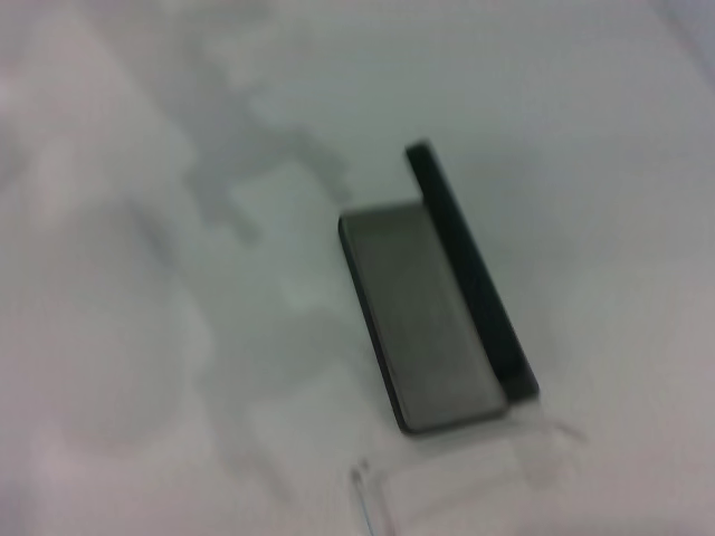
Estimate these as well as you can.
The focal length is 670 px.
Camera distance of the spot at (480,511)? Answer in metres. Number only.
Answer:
0.370
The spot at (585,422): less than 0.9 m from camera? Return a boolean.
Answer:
True
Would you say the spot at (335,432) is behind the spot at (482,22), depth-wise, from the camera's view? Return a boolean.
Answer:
False
